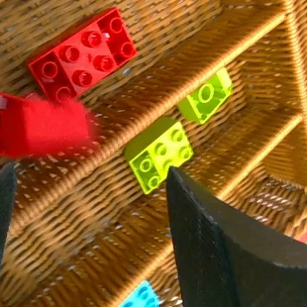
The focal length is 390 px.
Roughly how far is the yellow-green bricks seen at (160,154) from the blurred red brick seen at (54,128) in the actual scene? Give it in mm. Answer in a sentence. The estimated distance from the blurred red brick seen at (54,128) to the yellow-green bricks seen at (160,154) is 98 mm.
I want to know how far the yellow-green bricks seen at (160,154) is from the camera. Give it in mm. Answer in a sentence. Along the camera's viewing axis, the yellow-green bricks seen at (160,154) is 270 mm out.
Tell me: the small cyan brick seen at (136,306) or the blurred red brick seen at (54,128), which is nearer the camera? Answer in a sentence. In this photo, of the small cyan brick seen at (136,306) and the blurred red brick seen at (54,128), the one closer to the camera is the blurred red brick.
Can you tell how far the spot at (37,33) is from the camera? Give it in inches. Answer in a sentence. Along the camera's viewing axis, the spot at (37,33) is 8.2 in out.
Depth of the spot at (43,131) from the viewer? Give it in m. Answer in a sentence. Seen from the camera, the spot at (43,131) lies at a depth of 0.185 m.
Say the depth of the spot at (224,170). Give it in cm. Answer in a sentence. The spot at (224,170) appears at a camera distance of 28.8 cm.
